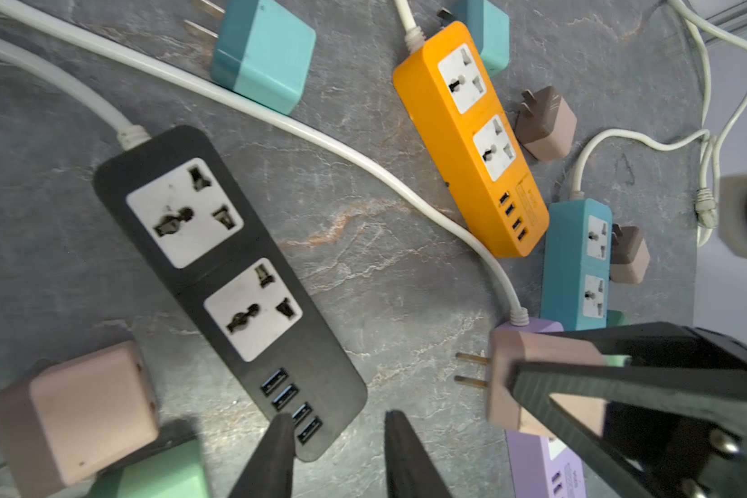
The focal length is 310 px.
The physical width of the plug at (x=546, y=124) comes out to 50 mm.
